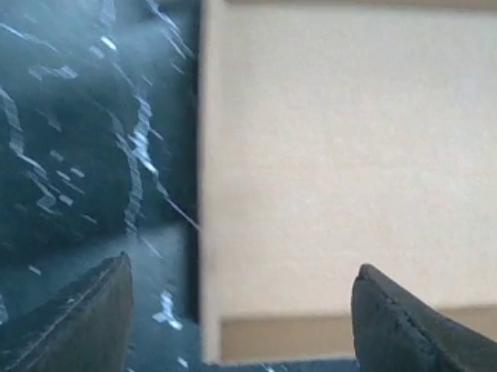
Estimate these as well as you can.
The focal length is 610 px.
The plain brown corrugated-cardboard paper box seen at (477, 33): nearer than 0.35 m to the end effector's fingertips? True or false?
true
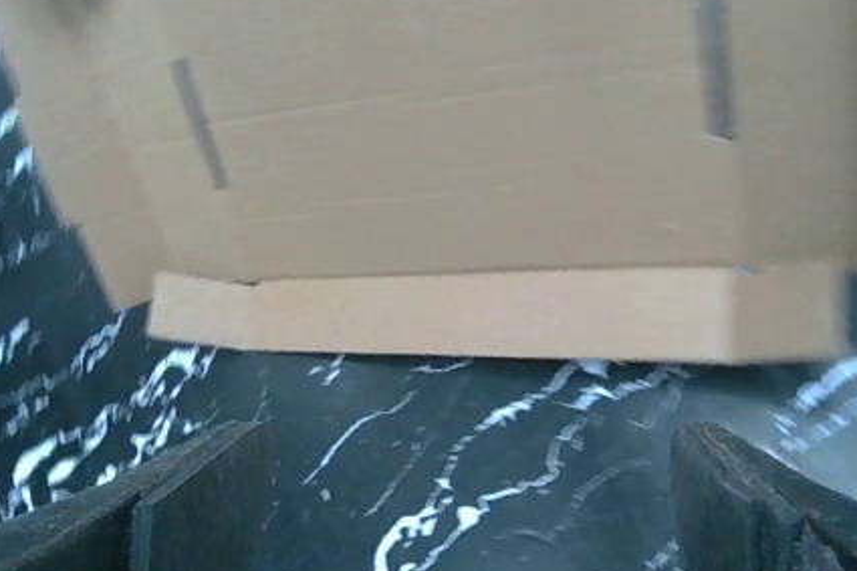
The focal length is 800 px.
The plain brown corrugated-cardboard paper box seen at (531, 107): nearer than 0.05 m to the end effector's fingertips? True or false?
false
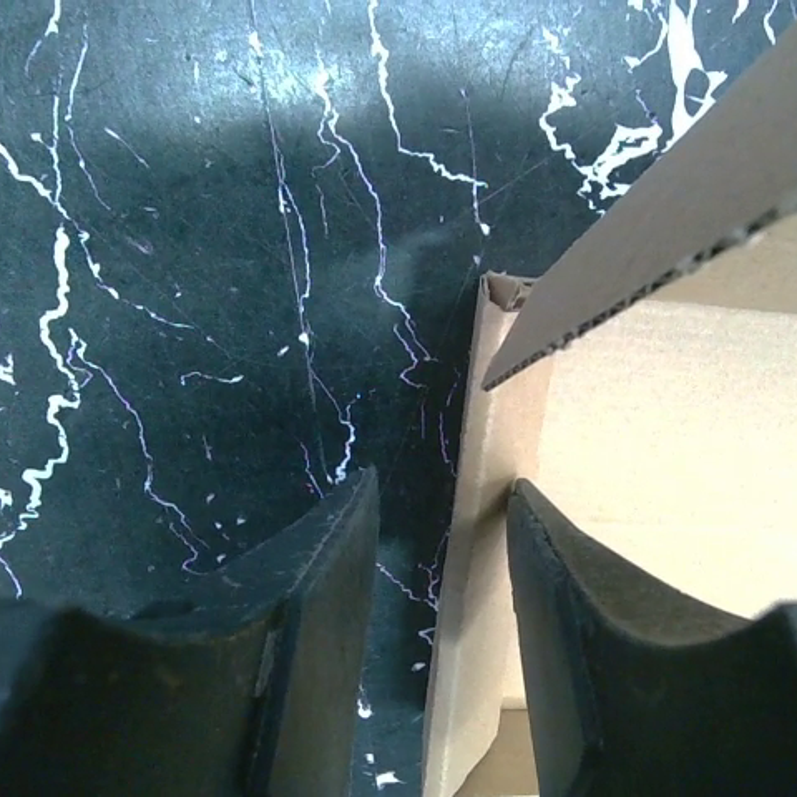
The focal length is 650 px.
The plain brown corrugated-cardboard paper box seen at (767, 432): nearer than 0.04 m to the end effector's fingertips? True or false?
false
